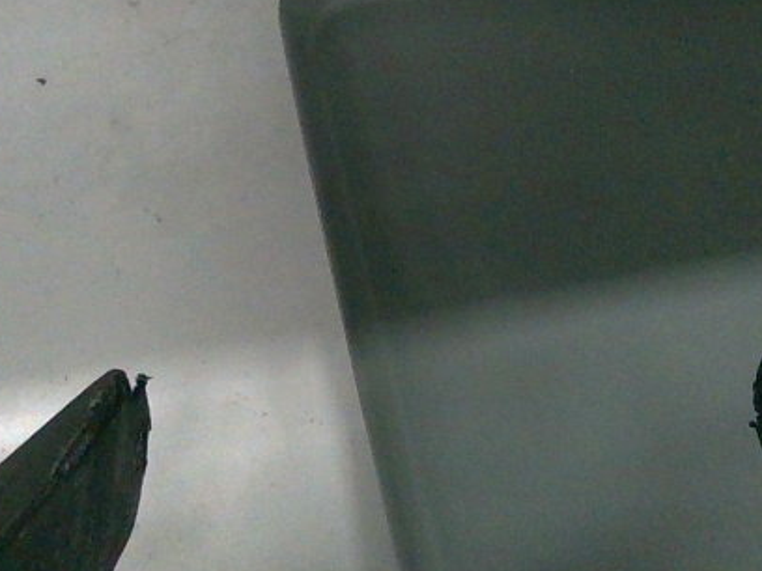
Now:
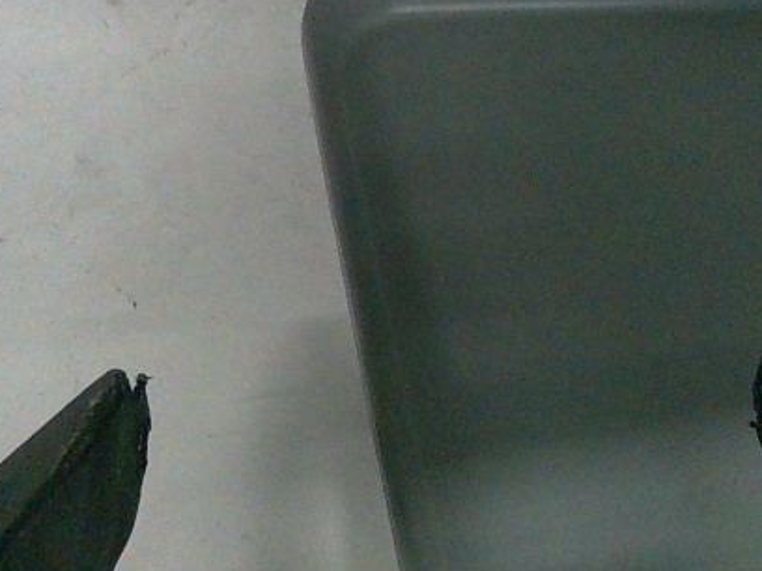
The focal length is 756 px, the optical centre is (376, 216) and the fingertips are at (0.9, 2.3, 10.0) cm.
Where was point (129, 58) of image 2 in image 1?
[148, 45]
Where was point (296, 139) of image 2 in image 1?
[281, 99]
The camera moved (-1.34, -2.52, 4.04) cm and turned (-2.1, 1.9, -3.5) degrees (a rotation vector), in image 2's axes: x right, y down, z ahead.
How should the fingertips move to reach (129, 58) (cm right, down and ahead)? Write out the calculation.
Match in image 1: (148, 45)
Lens distortion: small
Without the rotation = (148, 45) rotated by (2.1, -1.9, 3.5) degrees = (130, -1)
Disparity in y = -1 - 58 = -59 px
Pixels from centre = -1 - 216 = -217 px
Depth = (focal length * move down - pixels from centre * move ahead) / disparity = (756 * (-2.52) - (-217) * 4.04) / (-59) = (-1905.12 - (-876.68)) / (-59) = -1028.44 / (-59) = 17.4 cm
Right of the camera = (x - centre x) * depth / focal length = (129 - 376) * 17.4 / 756 = -5.7 cm
Down from the camera = (y - centre y) * depth / focal length = (58 - 216) * 17.4 / 756 = -3.6 cm
From the fingertips = (right, down, depth) - fingertips = (-5.7, -3.6, 17.4) - (0.9, 2.3, 10.0) = (-6.6, -5.9, 7.4) cm
Between the fingers? no
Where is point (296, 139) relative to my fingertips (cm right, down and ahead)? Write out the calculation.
Match in image 1: (281, 99)
Lens distortion: small
Without the rotation = (281, 99) rotated by (2.1, -1.9, 3.5) degrees = (263, 63)
Disparity in y = 63 - 139 = -76 px
Pixels from centre = 63 - 216 = -153 px
Depth = (focal length * move down - pixels from centre * move ahead) / disparity = (756 * (-2.52) - (-153) * 4.04) / (-76) = (-1905.12 - (-618.12)) / (-76) = -1287 / (-76) = 16.9 cm
Right of the camera = (x - centre x) * depth / focal length = (296 - 376) * 16.9 / 756 = -1.8 cm
Down from the camera = (y - centre y) * depth / focal length = (139 - 216) * 16.9 / 756 = -1.7 cm
From the fingertips = (right, down, depth) - fingertips = (-1.8, -1.7, 16.9) - (0.9, 2.3, 10.0) = (-2.7, -4.0, 6.9) cm
Between the fingers? no
